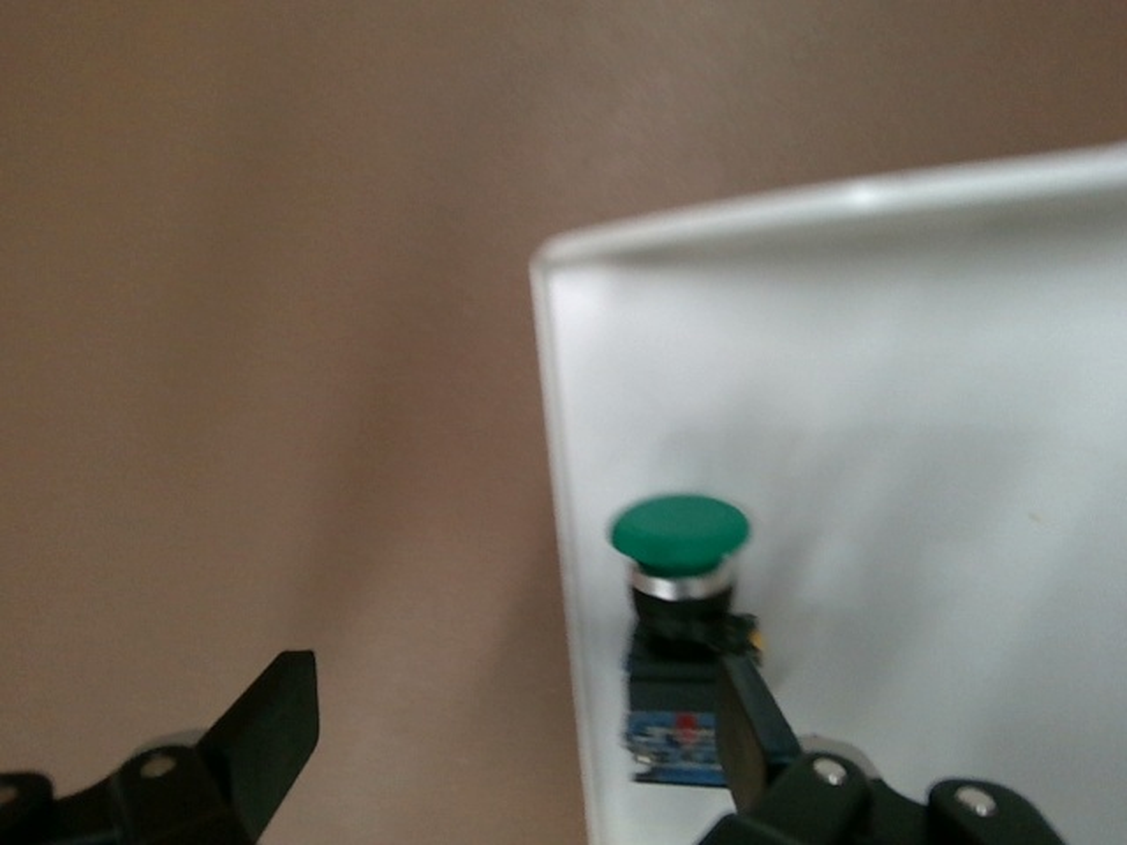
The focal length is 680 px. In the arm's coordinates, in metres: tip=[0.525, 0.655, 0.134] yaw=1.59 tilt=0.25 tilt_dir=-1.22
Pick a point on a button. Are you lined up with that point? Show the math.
Button: at (678, 608)
Spot straight below the gripper: (576, 573)
Gap right in the picture ≈ 0.035 m
Gap up in the picture ≈ 0.008 m (measured parallel to the ground, though from here the point appears below the landing spot)
Picture right, in the arm's axes = (cos(yaw), sin(yaw)) = (cos(1.59), sin(1.59)) = (-0.019, 1.000)
Picture up, in the arm's axes = (-sin(yaw), cos(yaw)) = (-1.000, -0.019)
Move = gap right × picture right + gap up × picture up = 0.035 × (-0.019, 1.000) + 0.008 × (-1.000, -0.019) = (-0.009, 0.035) m
New position = tip + move = (0.525, 0.655) + (-0.009, 0.035) = (0.516, 0.690) m
Length of the move = √((-0.009)² + 0.035²) = 0.036 m
Lined up (within 0.02 m)? 0.036 ≥ 0.02, so no
